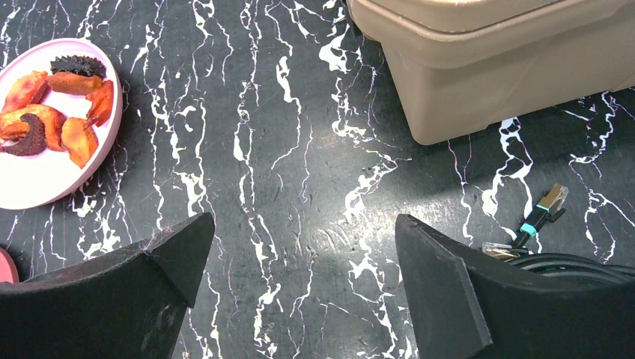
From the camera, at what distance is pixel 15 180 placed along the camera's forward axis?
1.180 feet

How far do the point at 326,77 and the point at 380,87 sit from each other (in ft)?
0.175

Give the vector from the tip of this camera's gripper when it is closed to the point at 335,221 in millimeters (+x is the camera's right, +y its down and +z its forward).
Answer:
(23, 16, 128)

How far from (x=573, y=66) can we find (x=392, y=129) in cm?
13.1

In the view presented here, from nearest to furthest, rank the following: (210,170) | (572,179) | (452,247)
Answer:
1. (452,247)
2. (572,179)
3. (210,170)

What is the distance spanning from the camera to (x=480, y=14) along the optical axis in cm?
9.8

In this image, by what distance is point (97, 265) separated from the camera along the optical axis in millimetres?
85

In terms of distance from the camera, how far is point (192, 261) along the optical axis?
12.6 centimetres

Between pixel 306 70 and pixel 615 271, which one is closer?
pixel 615 271

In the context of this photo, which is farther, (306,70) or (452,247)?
(306,70)

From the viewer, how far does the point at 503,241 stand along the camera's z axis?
0.800 ft

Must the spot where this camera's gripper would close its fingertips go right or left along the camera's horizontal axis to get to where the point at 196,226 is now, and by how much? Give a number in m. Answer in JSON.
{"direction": "left", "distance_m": 0.041}

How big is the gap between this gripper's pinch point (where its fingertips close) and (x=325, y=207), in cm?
13.3

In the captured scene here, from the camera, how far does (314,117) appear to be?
305 millimetres

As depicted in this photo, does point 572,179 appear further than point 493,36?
Yes

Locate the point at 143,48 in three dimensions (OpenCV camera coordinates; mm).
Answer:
(-205, -158, 377)

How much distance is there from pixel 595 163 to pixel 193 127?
352 millimetres

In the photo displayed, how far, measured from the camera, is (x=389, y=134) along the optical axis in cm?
28.4

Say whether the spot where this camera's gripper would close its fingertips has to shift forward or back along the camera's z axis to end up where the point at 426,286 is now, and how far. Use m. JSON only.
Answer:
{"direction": "back", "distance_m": 0.041}

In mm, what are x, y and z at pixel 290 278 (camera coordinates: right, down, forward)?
(-24, 81, 274)

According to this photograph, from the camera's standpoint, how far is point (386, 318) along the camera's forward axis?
250 mm

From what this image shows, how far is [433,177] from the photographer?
26.7cm

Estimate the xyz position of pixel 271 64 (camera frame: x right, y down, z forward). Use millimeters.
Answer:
(-47, -121, 330)

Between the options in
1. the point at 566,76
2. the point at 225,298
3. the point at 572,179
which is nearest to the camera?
the point at 566,76

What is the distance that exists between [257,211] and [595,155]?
274 mm

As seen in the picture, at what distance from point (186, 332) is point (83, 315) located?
0.817ft

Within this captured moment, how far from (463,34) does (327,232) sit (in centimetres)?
19.7
